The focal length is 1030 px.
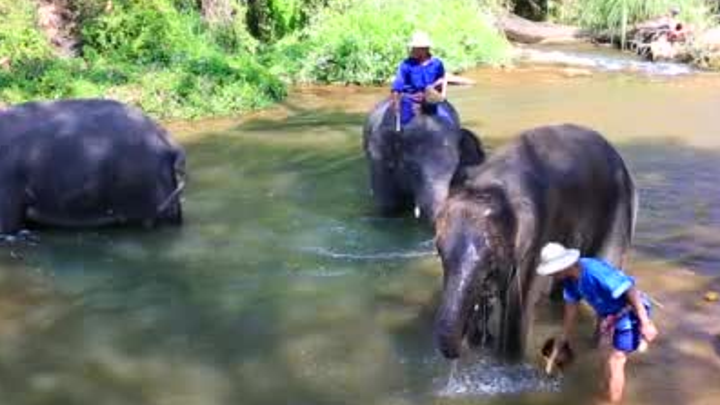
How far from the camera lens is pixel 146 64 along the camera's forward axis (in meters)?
16.8

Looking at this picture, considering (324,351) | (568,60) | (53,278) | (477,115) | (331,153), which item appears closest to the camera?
(324,351)

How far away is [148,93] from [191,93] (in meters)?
0.71

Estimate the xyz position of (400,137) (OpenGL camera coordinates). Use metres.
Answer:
(0.37, 0.60, -9.40)

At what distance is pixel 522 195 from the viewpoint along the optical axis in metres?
5.88

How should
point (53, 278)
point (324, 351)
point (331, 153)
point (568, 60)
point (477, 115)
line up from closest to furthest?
1. point (324, 351)
2. point (53, 278)
3. point (331, 153)
4. point (477, 115)
5. point (568, 60)

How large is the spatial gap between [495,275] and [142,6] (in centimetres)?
1367

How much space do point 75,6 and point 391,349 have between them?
1333cm

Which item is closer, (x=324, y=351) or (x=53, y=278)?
(x=324, y=351)

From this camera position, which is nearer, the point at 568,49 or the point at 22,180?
the point at 22,180

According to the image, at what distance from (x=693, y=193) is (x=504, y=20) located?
16946 millimetres

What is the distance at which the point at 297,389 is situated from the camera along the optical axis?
240 inches

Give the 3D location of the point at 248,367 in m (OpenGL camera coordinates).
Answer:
(-0.71, -1.04, -6.45)

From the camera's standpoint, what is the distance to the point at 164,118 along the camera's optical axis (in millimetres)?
14858

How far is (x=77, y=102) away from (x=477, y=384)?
17.7ft

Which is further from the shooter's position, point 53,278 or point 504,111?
point 504,111

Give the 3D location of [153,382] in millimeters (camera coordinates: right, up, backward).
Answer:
(-1259, -1098, -6238)

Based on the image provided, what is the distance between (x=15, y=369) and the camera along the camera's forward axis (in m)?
6.43

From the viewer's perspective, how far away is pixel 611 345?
5.84 meters

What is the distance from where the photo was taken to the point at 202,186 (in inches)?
446

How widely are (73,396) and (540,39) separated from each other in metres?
21.7

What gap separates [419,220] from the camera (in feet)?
31.8

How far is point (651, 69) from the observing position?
20.7 m
